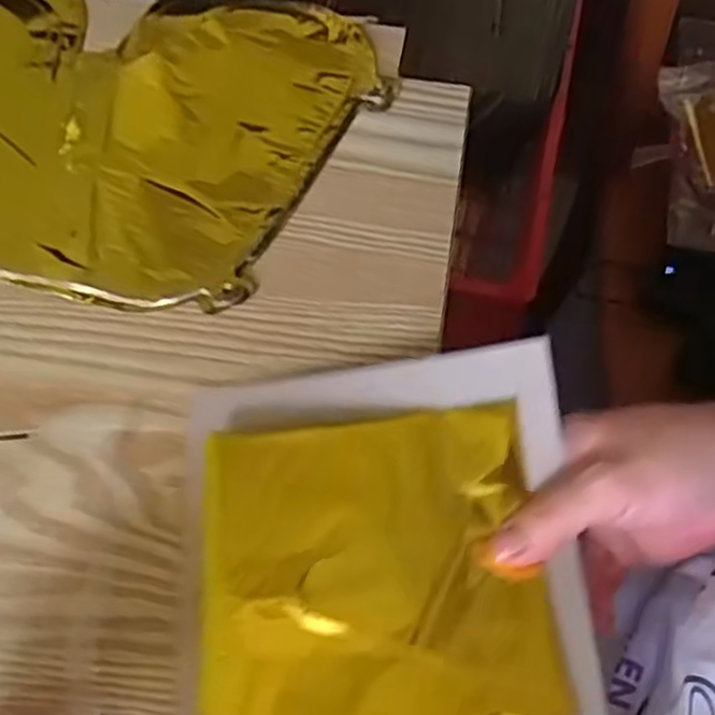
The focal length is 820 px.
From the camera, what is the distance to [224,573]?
0.325m

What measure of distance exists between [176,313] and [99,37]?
0.650 feet

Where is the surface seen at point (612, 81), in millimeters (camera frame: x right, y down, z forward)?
(346, -372, 1116)

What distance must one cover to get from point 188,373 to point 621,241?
28.32 inches

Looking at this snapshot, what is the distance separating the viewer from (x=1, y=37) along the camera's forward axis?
0.492 metres

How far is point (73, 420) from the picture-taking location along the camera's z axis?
37.6 centimetres

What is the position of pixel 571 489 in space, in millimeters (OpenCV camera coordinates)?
(83, 51, 309)

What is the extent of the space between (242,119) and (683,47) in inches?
24.75

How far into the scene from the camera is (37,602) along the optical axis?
0.334m

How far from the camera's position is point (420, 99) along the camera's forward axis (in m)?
0.474

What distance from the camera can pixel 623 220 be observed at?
3.146 feet

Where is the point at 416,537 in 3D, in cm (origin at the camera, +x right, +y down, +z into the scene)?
(2.4, 7.4, 32.9)

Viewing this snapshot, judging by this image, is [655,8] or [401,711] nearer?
[401,711]

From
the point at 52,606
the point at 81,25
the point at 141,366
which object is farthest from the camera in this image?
the point at 81,25

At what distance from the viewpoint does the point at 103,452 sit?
0.367 metres

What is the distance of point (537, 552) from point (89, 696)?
0.183 m

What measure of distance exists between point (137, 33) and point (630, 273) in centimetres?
52.9

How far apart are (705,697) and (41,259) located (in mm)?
351

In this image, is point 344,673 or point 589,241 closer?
point 344,673

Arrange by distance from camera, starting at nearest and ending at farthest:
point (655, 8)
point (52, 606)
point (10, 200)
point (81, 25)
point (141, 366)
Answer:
1. point (52, 606)
2. point (141, 366)
3. point (10, 200)
4. point (81, 25)
5. point (655, 8)

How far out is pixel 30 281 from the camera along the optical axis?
0.413 m

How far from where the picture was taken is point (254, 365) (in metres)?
0.388

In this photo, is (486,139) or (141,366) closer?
(141,366)
